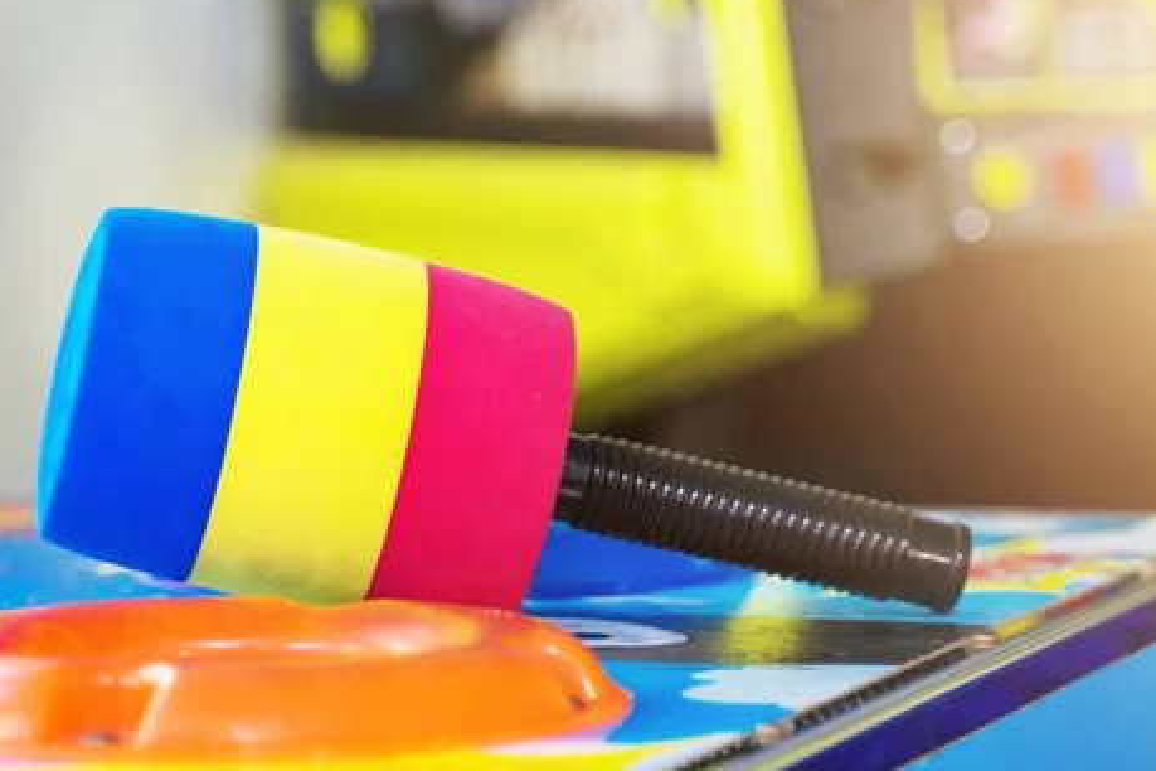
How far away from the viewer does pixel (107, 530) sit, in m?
0.74 m.
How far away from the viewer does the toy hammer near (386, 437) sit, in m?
0.75 m.
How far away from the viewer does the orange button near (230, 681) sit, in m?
0.64 m.
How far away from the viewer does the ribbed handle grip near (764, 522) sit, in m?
0.83 m.
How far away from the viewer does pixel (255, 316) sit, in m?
0.74 m.
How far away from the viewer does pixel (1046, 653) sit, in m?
0.77 m.
